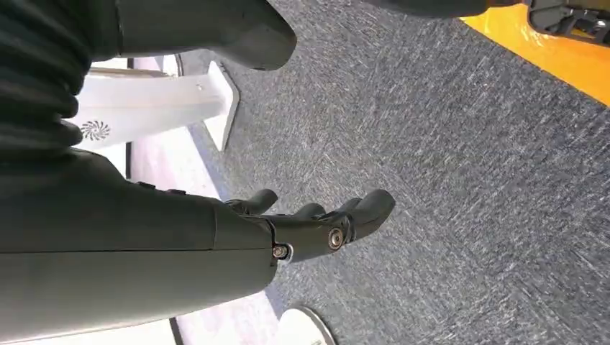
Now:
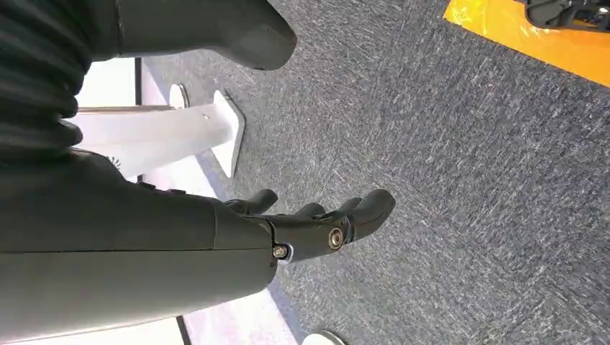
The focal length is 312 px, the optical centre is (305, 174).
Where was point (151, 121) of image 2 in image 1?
[143, 88]
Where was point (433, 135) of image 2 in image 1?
[424, 129]
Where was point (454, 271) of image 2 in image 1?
[431, 261]
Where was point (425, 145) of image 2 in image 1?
[416, 138]
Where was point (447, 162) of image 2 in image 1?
[436, 156]
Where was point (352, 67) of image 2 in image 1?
[352, 51]
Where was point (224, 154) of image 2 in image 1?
[216, 126]
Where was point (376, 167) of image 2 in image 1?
[366, 154]
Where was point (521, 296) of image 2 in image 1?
[490, 289]
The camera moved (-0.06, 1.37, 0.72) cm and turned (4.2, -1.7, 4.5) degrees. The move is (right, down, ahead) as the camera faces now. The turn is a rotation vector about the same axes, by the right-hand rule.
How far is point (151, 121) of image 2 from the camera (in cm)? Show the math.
In image 1: (143, 88)
Lens distortion: small
Corrected for the turn = (143, 88) rotated by (-4.2, 1.7, -4.5) degrees = (152, 125)
Shift in y = 125 − 121 = 4 px, too small to triangulate
Depth ≈ 126.7 cm
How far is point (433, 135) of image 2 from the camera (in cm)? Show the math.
In image 1: (424, 129)
Lens distortion: small
Corrected for the turn = (424, 129) rotated by (-4.2, 1.7, -4.5) degrees = (431, 142)
Shift in y = 142 − 135 = 7 px, too small to triangulate
Depth ≈ 65.0 cm
